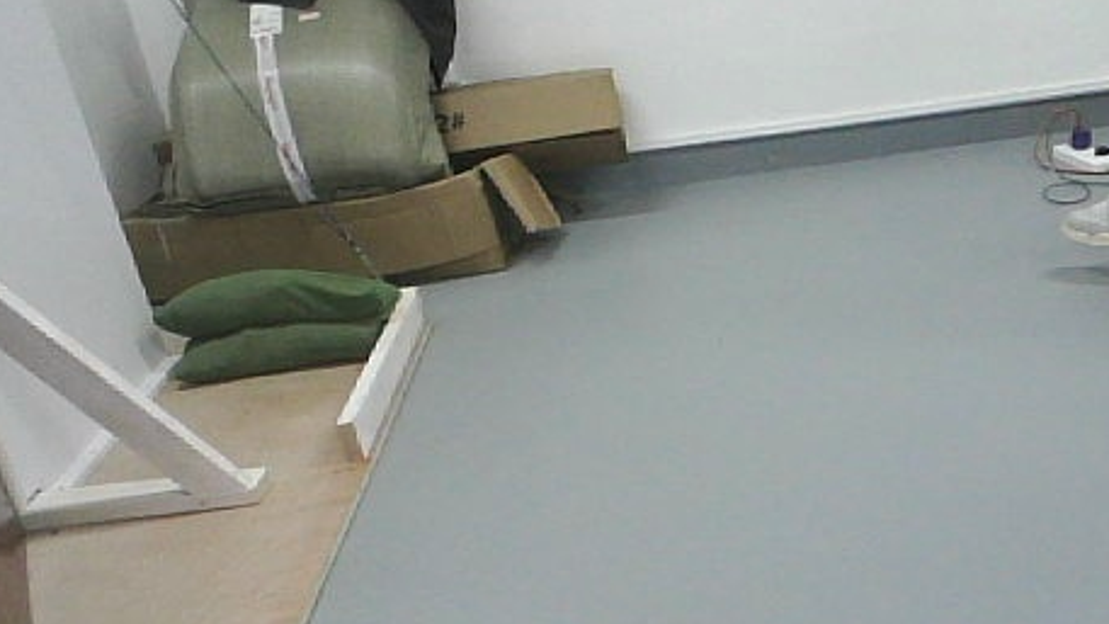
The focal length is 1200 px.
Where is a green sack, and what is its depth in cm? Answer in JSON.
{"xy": [222, 307], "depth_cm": 245.9}
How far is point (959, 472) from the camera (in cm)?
187.5
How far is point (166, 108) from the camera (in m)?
3.301
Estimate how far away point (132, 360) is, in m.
2.459
